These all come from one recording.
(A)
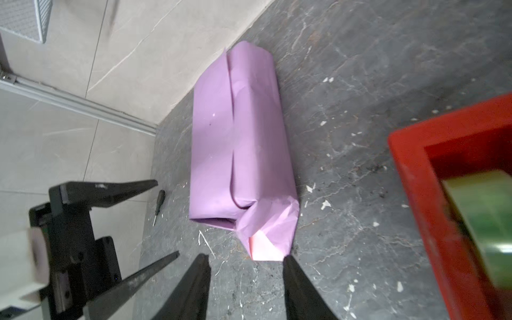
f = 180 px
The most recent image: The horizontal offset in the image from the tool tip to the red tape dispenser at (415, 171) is 9.8 centimeters to the right.
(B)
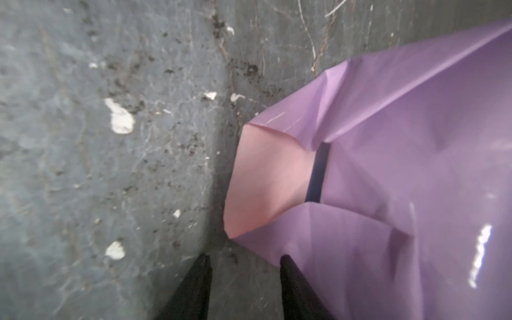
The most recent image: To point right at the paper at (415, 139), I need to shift 6.6 centimeters to the right and 6.4 centimeters up.
